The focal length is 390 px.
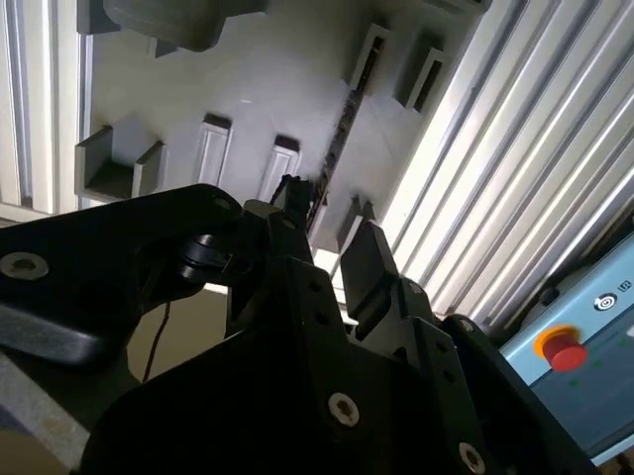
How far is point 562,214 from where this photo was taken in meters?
0.305

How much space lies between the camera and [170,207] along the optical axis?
9.5 centimetres

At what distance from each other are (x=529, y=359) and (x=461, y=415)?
31.2cm

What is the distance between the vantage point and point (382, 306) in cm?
11.8

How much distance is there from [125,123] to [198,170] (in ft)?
0.180

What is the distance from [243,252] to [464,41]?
0.693 ft

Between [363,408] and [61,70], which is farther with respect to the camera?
[61,70]

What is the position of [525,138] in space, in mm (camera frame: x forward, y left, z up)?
(272, -147, 69)

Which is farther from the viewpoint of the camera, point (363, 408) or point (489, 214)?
point (489, 214)

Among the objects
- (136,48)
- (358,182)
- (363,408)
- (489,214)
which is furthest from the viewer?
(489,214)

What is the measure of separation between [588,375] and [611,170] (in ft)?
0.628

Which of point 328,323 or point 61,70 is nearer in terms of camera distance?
point 328,323

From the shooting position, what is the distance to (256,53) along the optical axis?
233 millimetres

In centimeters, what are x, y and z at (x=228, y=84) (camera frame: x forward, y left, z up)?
(24.2, 5.4, 9.4)

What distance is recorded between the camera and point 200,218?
9.6 cm

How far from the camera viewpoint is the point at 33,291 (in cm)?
6.1

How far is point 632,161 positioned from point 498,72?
128 mm

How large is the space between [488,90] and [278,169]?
147 mm

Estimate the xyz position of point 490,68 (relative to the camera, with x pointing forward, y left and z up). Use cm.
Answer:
(24.8, -11.2, 10.7)

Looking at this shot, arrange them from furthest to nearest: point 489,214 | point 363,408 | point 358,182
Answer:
point 489,214, point 358,182, point 363,408

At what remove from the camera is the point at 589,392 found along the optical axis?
0.368 m

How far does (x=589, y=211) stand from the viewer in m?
0.304

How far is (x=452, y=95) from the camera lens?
25.7cm
